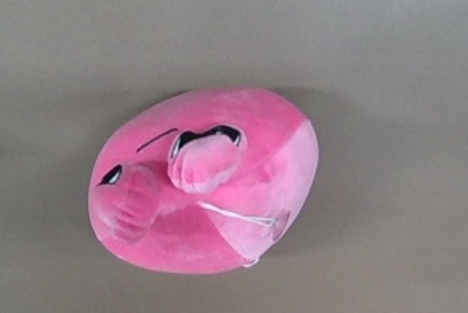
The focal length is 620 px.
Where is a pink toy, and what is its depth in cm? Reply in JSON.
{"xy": [202, 180], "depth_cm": 38.0}
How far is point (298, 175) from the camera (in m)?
0.476
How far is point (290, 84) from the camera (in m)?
0.557
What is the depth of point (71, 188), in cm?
58.0
